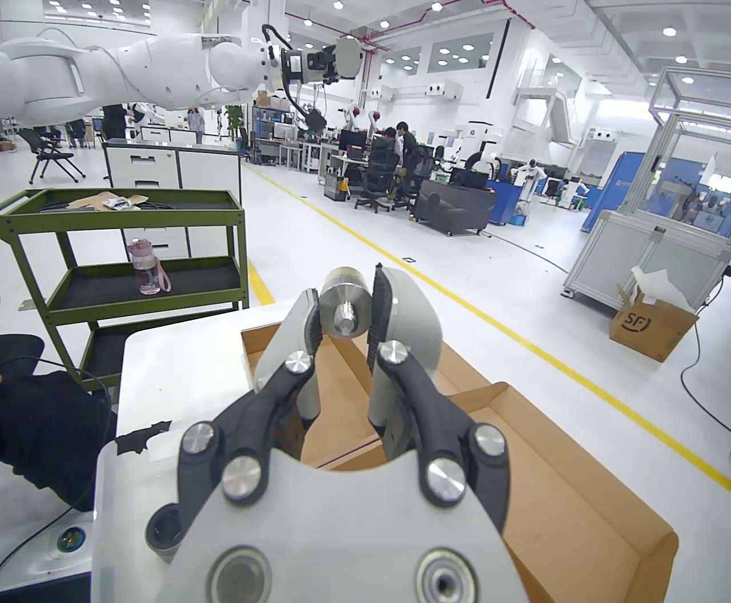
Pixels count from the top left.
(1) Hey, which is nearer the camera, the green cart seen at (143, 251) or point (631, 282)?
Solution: the green cart seen at (143, 251)
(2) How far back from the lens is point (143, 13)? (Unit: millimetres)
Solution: 4441 millimetres
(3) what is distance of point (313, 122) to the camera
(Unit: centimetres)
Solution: 50.7 centimetres
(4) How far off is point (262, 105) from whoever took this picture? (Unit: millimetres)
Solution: 5302 millimetres
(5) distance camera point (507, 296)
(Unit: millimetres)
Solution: 2090 millimetres
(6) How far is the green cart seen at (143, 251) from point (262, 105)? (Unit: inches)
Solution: 223.5 inches
